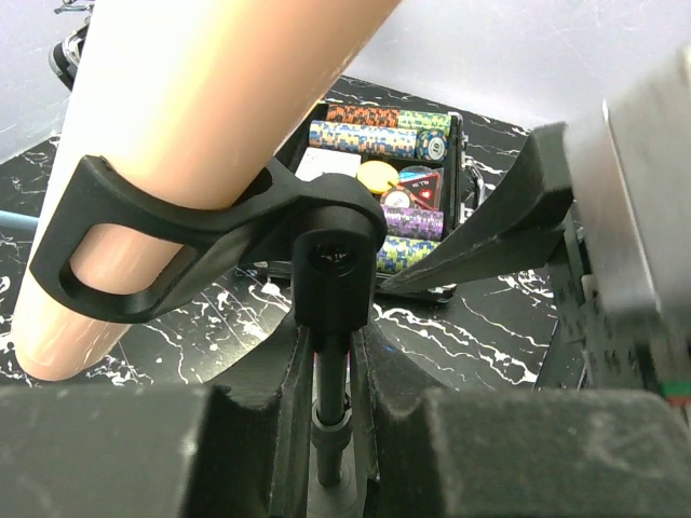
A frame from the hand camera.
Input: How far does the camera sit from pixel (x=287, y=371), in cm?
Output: Somewhere near 8.4 cm.
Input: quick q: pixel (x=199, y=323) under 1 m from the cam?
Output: Yes.
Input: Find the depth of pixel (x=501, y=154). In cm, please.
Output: 56.8 cm, roughly.
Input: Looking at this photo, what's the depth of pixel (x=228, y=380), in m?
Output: Its depth is about 0.079 m.
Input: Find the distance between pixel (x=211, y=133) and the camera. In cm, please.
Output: 6.7 cm.
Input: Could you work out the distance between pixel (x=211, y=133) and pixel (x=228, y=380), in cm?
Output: That's roughly 4.4 cm.
